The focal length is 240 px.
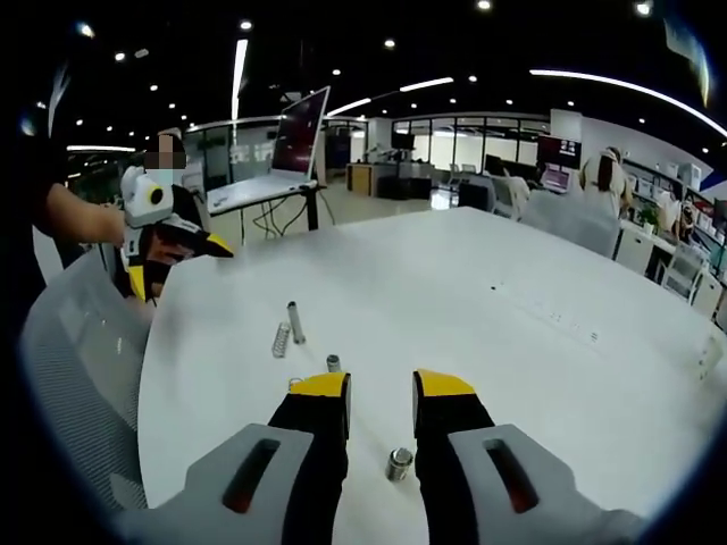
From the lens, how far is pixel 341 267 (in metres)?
0.482

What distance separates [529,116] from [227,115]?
6.973 metres

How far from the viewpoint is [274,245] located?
0.587 meters

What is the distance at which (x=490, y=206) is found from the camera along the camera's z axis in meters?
4.110

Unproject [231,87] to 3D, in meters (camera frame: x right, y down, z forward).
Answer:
(-2.775, -3.525, 3.099)

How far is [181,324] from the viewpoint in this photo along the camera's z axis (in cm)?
29.1

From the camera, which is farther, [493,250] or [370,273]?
[493,250]

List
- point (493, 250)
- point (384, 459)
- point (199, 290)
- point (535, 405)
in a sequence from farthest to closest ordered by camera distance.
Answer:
point (493, 250) → point (199, 290) → point (535, 405) → point (384, 459)

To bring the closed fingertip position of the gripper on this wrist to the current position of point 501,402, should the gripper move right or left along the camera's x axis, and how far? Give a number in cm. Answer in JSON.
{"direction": "right", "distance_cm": 13.2}

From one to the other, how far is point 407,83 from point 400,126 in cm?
143.7

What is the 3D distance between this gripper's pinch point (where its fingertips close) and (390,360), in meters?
0.149

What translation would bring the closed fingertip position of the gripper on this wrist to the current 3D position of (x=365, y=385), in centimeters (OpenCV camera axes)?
(-1.2, 6.2, 10.7)

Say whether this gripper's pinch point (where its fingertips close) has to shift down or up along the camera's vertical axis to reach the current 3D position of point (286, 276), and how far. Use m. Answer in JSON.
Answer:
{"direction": "up", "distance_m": 0.045}

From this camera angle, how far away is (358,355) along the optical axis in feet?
0.892

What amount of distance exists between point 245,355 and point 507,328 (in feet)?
1.182

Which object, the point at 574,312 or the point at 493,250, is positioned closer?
the point at 574,312

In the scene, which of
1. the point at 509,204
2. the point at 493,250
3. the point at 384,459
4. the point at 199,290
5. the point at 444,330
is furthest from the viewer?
the point at 509,204

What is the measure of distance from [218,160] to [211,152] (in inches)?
11.49

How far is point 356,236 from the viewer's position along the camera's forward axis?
0.650 metres

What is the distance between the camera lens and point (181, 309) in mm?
324

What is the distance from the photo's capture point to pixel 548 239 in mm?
712

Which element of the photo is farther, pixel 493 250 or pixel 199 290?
pixel 493 250

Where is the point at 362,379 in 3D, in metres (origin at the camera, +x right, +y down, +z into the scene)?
(-0.011, 0.121, 0.240)

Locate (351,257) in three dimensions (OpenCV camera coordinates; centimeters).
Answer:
(-4.7, -2.3, 52.8)

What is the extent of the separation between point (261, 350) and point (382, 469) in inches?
7.92

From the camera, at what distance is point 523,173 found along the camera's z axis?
4058mm

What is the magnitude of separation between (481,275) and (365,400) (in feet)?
1.161
